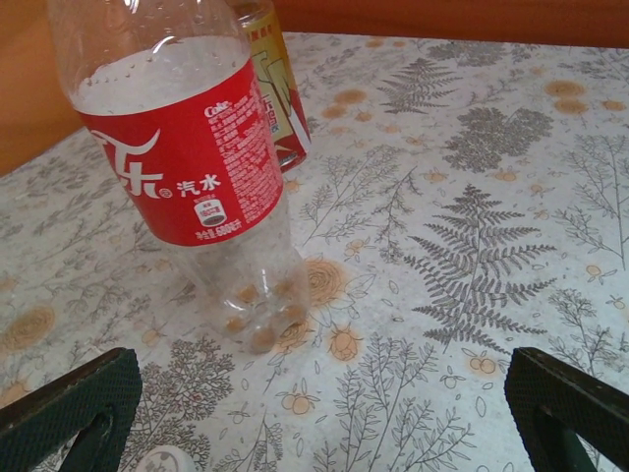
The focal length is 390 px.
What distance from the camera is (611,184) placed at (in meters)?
0.305

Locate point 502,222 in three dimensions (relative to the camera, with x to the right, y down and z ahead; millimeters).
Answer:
(143, -9, 292)

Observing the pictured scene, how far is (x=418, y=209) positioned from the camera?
0.317 metres

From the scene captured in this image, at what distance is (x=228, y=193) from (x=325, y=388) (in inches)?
5.22

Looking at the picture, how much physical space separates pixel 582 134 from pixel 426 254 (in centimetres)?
21.4

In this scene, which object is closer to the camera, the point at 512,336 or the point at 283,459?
the point at 283,459

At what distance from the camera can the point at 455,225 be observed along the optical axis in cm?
29.8

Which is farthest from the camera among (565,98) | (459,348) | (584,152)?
(565,98)

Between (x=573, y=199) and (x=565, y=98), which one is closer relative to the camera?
(x=573, y=199)

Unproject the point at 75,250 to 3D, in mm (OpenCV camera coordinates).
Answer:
(-218, 14, 345)

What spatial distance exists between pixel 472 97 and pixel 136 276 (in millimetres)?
395

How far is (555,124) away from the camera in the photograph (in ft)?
1.224

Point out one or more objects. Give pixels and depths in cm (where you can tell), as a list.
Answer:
- amber bottle (275, 79): 32.2 cm
- loose white bottle cap (162, 460)

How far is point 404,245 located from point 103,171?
0.355m

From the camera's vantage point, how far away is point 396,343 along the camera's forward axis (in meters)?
0.235

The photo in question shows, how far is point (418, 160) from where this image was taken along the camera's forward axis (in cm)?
36.4

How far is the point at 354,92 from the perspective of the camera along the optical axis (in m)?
0.485

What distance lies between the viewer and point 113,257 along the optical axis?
33.1 centimetres
